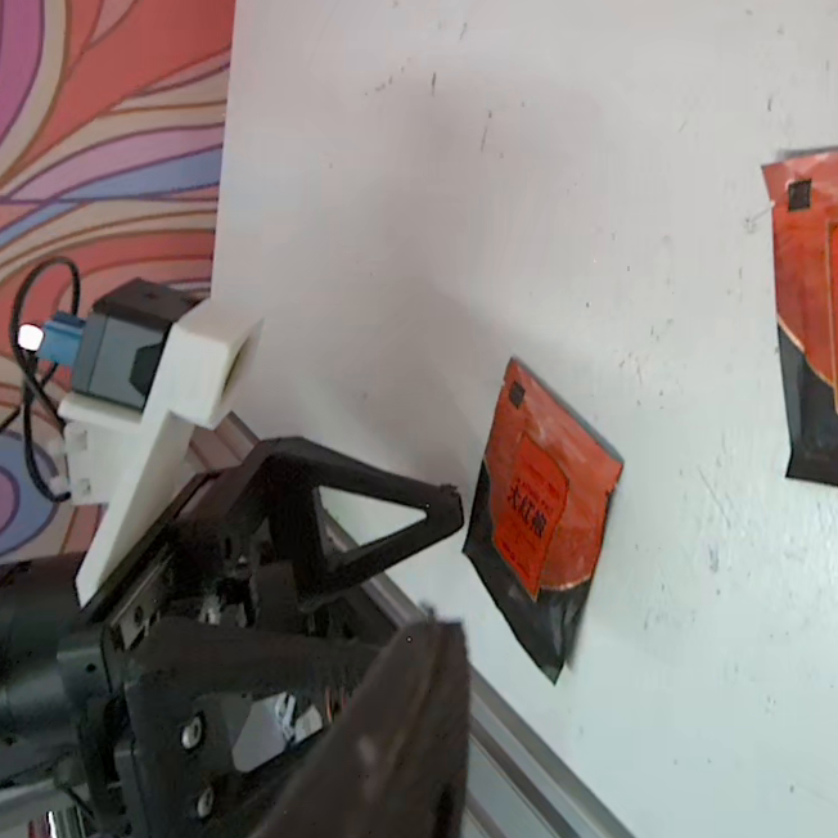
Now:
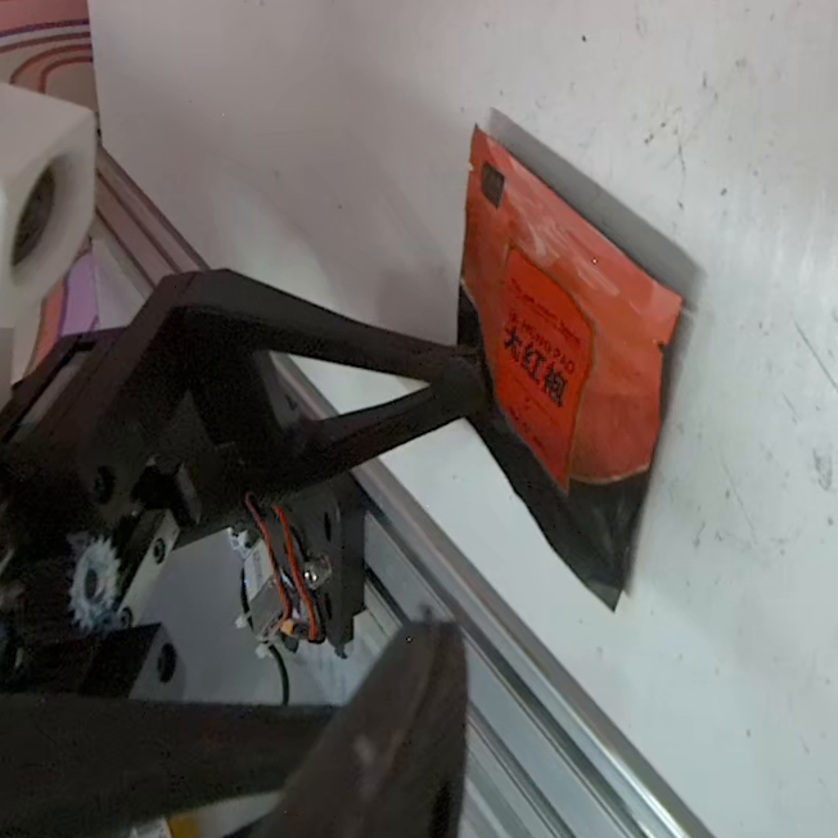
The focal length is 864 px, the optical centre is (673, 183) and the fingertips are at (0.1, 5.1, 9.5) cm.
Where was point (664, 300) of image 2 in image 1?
[612, 464]
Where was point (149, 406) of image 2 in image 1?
[250, 513]
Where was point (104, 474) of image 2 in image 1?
[228, 543]
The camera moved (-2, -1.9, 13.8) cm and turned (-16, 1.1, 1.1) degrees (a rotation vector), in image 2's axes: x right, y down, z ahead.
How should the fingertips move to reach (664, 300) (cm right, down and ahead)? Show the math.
In image 1: (612, 464)
Lens distortion: small, but non-square pixels can throw off triangulation
Depth ≈ 18.3 cm
Right of the camera ≈ -0.2 cm
Down from the camera ≈ 2.3 cm
From the fingertips = (right, down, depth) - fingertips = (-0.2, 2.3, 18.3) - (0.1, 5.1, 9.5) = (-0.3, -2.8, 8.8) cm
Between the fingers? no
